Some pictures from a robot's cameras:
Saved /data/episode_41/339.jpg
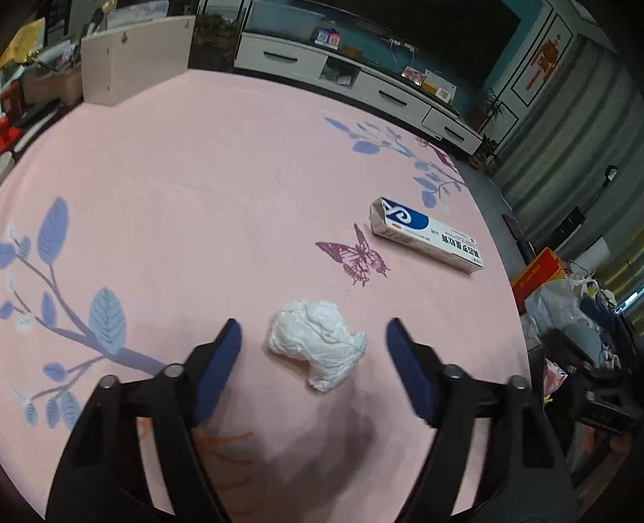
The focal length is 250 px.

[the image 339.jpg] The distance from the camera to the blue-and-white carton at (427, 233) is 0.22 meters.
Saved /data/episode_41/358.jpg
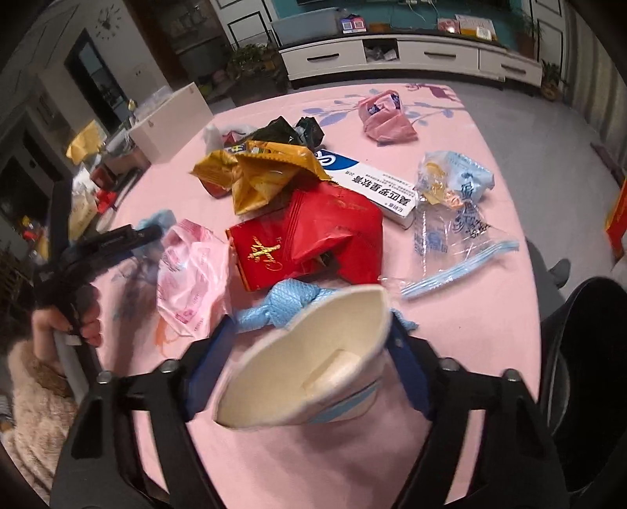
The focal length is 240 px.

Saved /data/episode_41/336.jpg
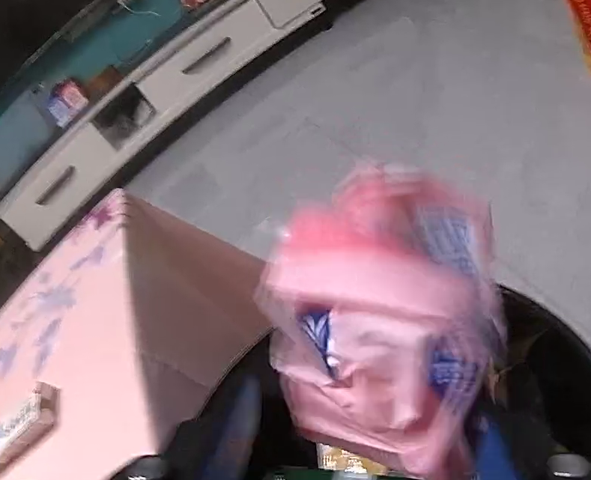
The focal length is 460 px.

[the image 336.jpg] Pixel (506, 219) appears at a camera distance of 0.72 meters.
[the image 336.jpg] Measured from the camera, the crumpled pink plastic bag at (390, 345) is 0.10 meters away.
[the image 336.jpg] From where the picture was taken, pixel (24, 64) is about 1.64 meters away.
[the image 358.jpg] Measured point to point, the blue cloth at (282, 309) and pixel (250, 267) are 0.04 meters apart.
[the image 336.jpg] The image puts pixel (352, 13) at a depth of 1.88 meters.
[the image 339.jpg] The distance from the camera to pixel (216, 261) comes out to 0.16 meters.
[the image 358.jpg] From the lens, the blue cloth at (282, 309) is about 0.16 meters away.
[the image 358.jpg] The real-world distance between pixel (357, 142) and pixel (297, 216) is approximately 0.18 meters.
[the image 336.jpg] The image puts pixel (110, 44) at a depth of 1.79 meters.
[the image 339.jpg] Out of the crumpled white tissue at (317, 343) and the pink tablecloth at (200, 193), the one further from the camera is the pink tablecloth.
